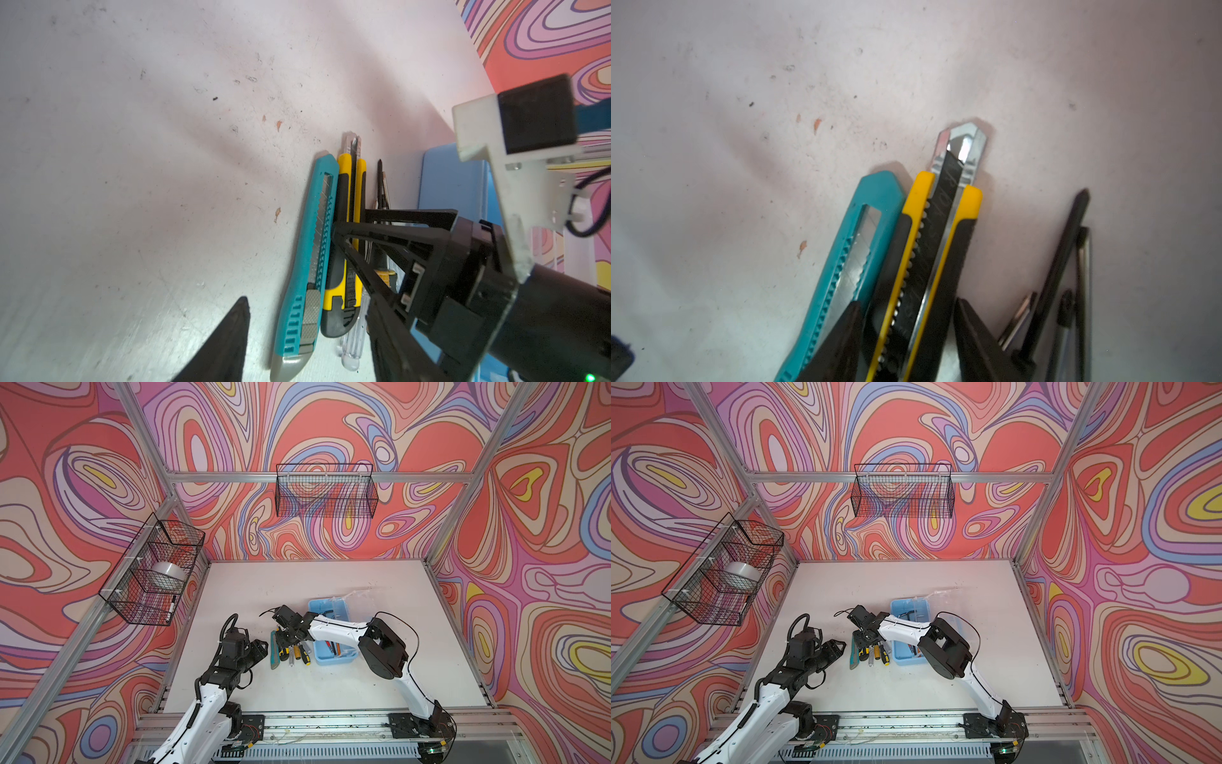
* **required lateral move for the teal utility knife at <875, 188>:** left
* **wrist-cam vertical offset from the gripper axis to the yellow-black utility knife at <969, 202> (millimetres; count up as positive):** +45
* **remaining gripper advance to the teal utility knife at <875, 188> (millimetres):** 28
* **lateral move to align with the yellow-black utility knife at <969, 202> (millimetres; use signs: + is right):** +27
* **the yellow-black utility knife at <969, 202> depth along approach from fingertips (millimetres):** 12
